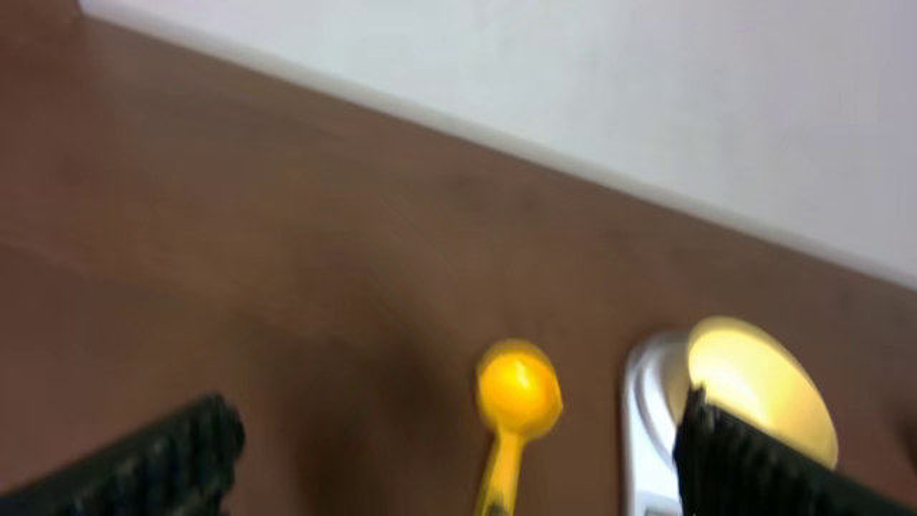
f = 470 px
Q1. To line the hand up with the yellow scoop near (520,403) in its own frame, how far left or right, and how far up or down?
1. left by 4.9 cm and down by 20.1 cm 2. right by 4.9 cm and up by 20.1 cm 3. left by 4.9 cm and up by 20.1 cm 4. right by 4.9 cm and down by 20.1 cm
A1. 4

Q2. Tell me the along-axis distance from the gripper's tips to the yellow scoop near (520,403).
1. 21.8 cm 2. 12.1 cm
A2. 1

